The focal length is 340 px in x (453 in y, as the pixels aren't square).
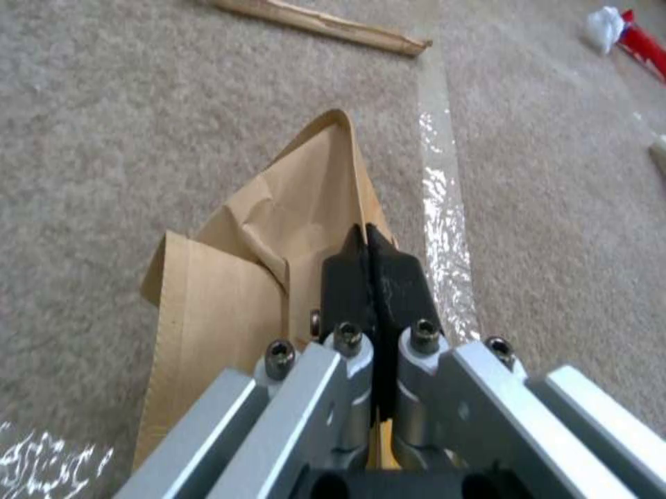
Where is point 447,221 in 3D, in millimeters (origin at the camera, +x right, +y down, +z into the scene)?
(93, -18, 278)

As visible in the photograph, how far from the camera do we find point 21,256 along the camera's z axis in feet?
0.521

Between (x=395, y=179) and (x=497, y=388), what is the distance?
22.6 cm

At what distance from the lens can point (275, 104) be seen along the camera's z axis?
26.9 centimetres

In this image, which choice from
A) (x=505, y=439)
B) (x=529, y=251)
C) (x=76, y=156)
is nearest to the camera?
(x=505, y=439)

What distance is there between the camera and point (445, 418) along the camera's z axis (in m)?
0.083

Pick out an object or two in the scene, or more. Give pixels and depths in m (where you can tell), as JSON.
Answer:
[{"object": "brown paper bag", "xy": [229, 278]}, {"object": "shiny tape strip", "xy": [445, 228], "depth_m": 0.273}]

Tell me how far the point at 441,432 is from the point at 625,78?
84.2 cm

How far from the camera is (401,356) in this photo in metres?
0.089

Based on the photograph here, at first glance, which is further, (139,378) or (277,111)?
(277,111)

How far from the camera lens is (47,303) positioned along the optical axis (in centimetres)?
15.5

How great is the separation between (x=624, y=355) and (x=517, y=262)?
9.5 centimetres

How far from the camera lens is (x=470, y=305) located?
0.243 meters

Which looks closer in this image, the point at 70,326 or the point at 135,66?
the point at 70,326

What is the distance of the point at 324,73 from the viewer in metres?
0.313

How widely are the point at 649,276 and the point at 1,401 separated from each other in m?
0.489

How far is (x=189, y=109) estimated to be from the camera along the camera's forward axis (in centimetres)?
23.4

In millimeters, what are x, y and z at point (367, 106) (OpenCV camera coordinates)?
(31, -100, 315)
